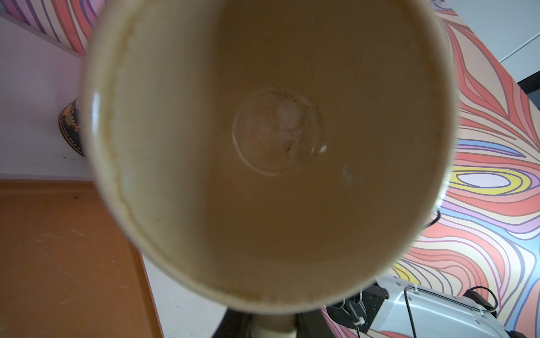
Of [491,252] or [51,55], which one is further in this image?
[491,252]

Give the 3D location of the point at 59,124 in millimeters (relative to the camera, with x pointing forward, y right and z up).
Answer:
(251, -283, 52)

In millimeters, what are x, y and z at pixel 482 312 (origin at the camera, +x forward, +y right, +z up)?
(273, 306, -198)

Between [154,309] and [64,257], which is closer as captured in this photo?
[64,257]

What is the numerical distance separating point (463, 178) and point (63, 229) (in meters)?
0.898

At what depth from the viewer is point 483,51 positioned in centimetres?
59.3

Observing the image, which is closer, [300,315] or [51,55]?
[300,315]

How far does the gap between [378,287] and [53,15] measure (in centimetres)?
61.3

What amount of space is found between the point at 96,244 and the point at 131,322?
0.325 ft

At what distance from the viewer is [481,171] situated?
56.6 cm

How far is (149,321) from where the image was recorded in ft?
0.810

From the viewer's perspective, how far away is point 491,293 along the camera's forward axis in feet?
1.638

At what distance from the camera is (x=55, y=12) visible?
11.74 inches

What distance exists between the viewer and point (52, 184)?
215 millimetres

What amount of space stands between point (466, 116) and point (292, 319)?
0.824 m

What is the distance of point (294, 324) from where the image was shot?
0.058 m

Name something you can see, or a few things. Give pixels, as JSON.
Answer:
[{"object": "handle", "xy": [272, 327]}]

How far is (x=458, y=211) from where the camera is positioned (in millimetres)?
572
